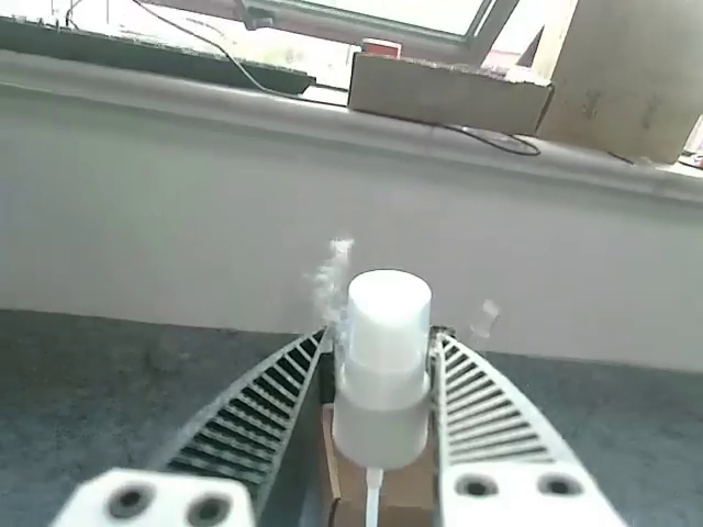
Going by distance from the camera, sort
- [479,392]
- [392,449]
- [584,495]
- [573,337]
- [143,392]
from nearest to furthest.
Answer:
[584,495] → [479,392] → [392,449] → [143,392] → [573,337]

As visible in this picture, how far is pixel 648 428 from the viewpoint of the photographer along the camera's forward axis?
536mm

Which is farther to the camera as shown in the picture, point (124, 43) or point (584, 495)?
point (124, 43)

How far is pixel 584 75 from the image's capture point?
1.645 ft

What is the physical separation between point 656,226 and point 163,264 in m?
0.55

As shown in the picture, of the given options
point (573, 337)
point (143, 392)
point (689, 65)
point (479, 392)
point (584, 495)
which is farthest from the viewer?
point (573, 337)

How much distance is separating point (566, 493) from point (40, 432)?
1.398ft

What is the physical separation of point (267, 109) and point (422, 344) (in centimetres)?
37.1

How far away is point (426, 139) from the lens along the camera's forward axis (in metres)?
0.46

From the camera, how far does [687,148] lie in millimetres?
553

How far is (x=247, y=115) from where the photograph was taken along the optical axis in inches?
17.46

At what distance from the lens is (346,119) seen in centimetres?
45.0

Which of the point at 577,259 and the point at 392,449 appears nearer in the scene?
the point at 392,449

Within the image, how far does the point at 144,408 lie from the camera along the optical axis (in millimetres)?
428

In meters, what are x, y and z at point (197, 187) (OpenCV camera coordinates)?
(-0.151, -0.073, 0.489)

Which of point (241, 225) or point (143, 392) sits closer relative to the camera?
point (143, 392)

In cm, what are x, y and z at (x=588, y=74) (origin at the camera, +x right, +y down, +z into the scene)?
(23.9, -18.9, 50.1)

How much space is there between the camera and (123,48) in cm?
41.9

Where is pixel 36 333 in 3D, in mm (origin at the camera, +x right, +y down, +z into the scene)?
(-312, 71, 496)

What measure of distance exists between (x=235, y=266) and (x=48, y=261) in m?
0.18

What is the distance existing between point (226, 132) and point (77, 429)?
0.28 metres

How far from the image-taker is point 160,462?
85 millimetres

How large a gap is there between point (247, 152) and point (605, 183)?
0.37 meters
